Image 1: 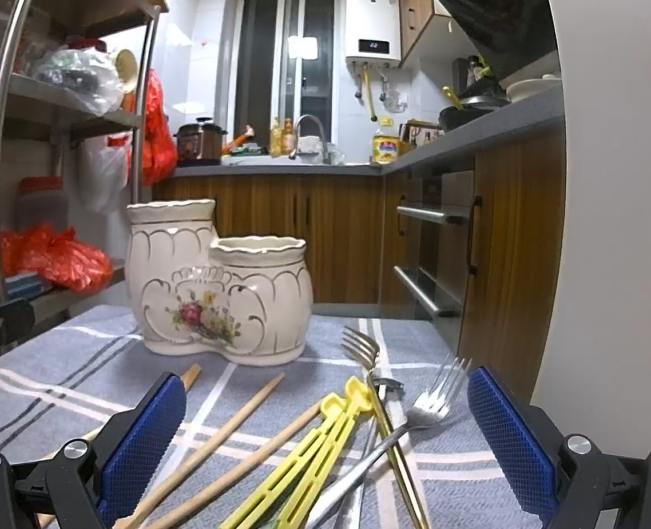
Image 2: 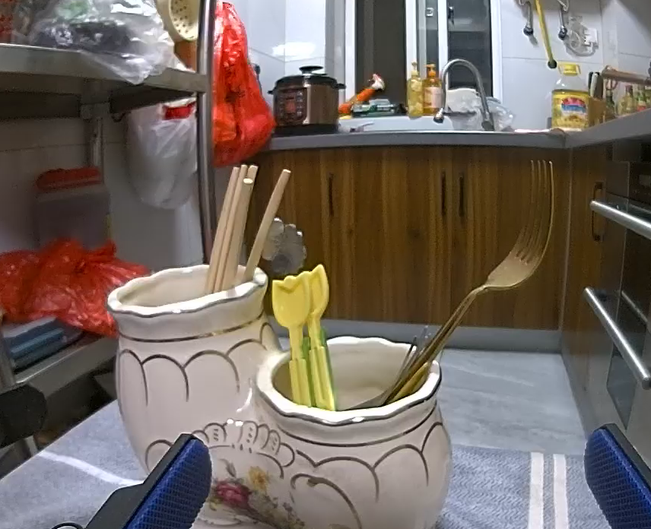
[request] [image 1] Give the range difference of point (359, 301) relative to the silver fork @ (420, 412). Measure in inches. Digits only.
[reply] 63.1
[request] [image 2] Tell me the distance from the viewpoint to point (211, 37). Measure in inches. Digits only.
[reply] 34.9
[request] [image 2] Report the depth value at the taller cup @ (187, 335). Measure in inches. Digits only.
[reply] 7.8
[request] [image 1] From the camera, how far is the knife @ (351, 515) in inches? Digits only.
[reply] 5.1
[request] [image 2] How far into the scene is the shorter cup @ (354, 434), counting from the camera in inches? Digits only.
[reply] 6.6
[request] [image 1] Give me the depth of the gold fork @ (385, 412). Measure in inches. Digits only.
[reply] 7.9
